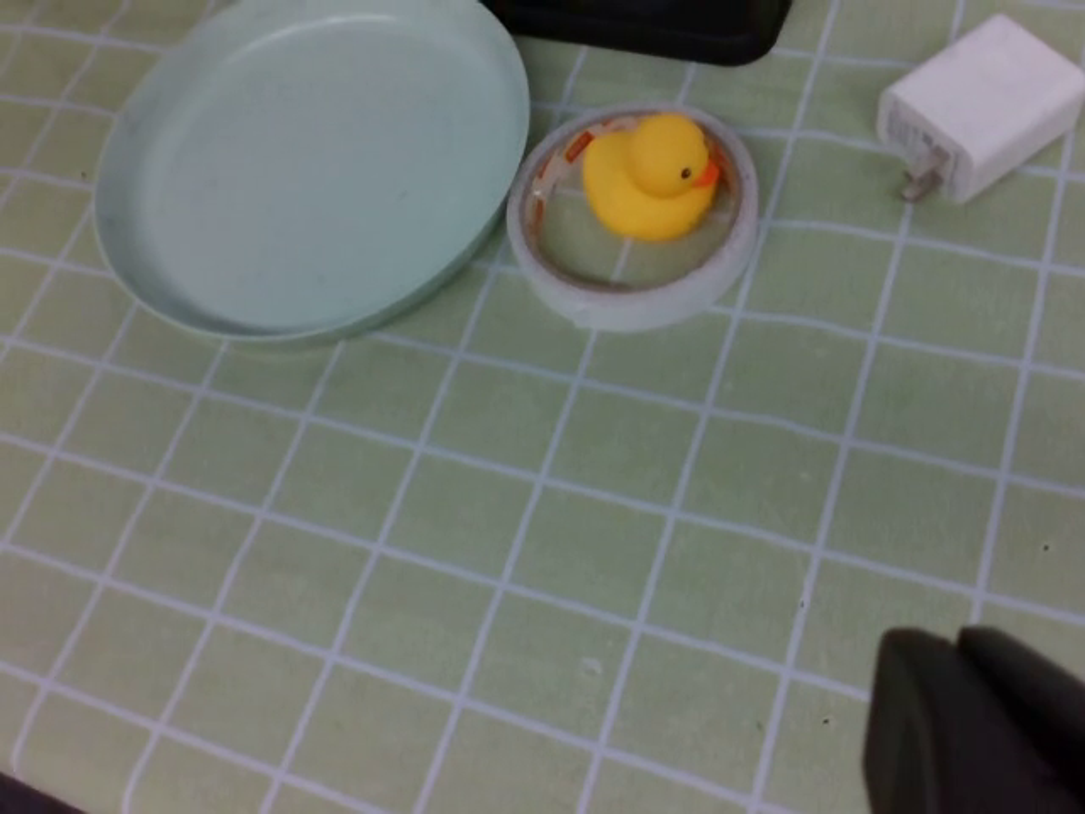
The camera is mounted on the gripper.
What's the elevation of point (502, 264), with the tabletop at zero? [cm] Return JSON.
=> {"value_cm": 0.0}
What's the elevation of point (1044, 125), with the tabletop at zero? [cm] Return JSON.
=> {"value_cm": 1.8}
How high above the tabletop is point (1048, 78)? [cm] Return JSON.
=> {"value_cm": 2.5}
